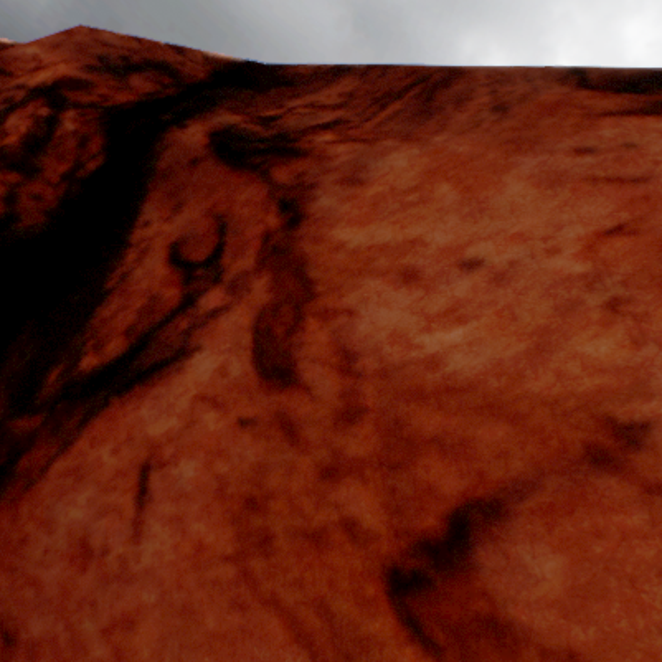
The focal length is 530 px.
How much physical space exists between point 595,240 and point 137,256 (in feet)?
11.9

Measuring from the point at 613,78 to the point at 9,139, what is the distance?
16.3 feet

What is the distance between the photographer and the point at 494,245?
332cm

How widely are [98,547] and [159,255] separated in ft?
7.75

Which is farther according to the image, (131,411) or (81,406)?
(81,406)

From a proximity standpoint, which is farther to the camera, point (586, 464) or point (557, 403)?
point (557, 403)

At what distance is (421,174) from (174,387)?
7.65 feet

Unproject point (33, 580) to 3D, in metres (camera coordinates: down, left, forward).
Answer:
(1.67, 1.98, 3.50)

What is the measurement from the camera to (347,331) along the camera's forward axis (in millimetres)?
3296

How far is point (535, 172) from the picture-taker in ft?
11.7

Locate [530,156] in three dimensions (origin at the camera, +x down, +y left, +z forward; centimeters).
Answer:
(-120, -138, 367)

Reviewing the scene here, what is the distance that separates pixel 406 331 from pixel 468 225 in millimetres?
887

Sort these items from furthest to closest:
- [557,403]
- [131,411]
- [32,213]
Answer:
1. [32,213]
2. [131,411]
3. [557,403]

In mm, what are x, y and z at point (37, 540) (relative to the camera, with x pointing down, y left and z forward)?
(1462, 2037, 3658)

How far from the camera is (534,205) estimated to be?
3.41 metres

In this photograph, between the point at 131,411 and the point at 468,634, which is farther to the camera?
the point at 131,411

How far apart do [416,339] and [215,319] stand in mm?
1556

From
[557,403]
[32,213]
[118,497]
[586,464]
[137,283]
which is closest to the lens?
[586,464]

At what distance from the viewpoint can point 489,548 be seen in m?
2.36

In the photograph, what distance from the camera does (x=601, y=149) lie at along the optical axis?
3525 mm

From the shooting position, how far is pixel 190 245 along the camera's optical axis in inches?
174

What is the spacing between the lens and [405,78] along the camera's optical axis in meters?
4.82

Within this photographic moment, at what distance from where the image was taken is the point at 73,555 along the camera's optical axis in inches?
135
